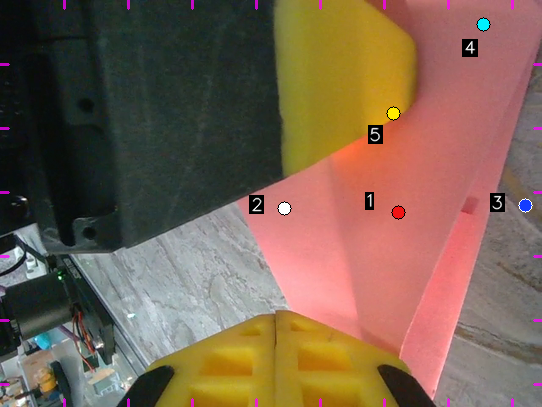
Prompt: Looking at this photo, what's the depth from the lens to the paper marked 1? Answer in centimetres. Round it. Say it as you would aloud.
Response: nine centimetres

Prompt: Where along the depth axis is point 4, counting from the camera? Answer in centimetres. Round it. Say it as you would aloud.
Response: seven centimetres

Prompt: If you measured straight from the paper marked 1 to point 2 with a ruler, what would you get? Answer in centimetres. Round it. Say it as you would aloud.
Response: four centimetres

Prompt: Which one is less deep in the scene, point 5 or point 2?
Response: point 5

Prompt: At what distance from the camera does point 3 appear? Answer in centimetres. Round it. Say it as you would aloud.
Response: seven centimetres

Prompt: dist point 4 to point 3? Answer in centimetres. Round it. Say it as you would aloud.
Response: four centimetres

